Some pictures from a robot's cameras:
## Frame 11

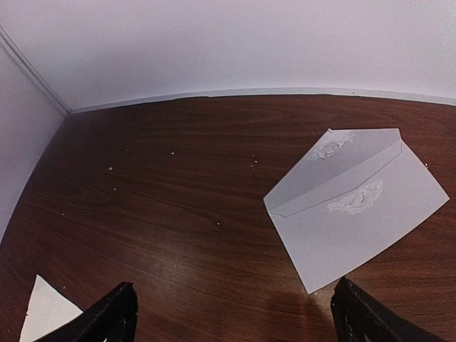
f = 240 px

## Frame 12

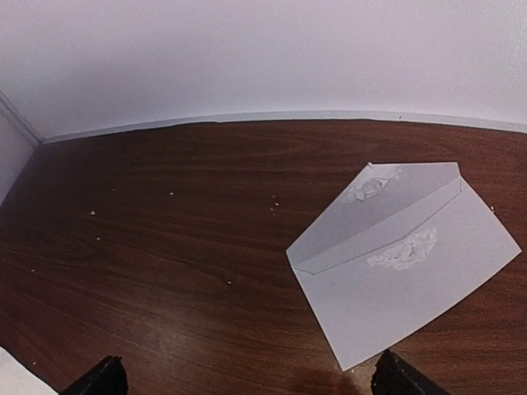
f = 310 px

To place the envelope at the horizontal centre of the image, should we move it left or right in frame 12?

left

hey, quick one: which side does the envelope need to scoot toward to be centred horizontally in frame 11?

left

